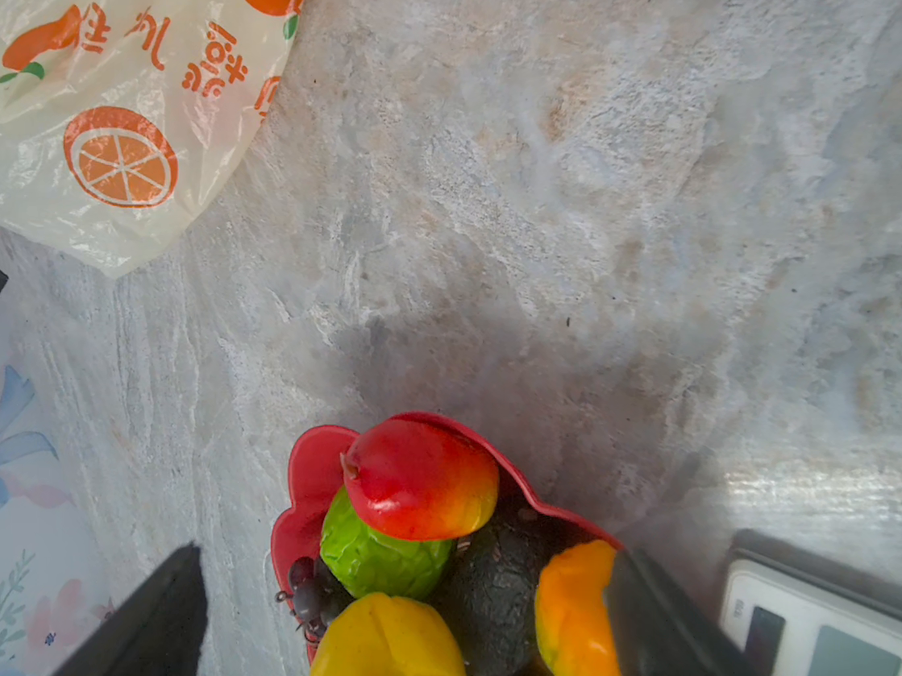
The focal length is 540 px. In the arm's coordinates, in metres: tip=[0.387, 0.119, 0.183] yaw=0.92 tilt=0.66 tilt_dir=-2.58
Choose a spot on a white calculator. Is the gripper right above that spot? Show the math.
White calculator: pixel (890, 673)
Where the gripper would land: (637, 310)
Error right in the image: about 0.098 m
Error up in the image: about -0.105 m
Image right, in the arm's axes = (cos(yaw), sin(yaw)) = (cos(0.92), sin(0.92)) = (0.606, 0.796)
Image up, in the arm's axes = (-sin(yaw), cos(yaw)) = (-0.796, 0.606)
Move = error right * image right + error up * image up = 0.098 * (0.606, 0.796) + (-0.105) * (-0.796, 0.606) = (0.143, 0.014) m
Goal = tip + move = (0.387, 0.119) + (0.143, 0.014) = (0.530, 0.133) m
Length of the move = sqrt(0.143^2 + 0.014^2) = 0.144 m
Lined up (within 0.02 m)? 0.144 >= 0.02, so no
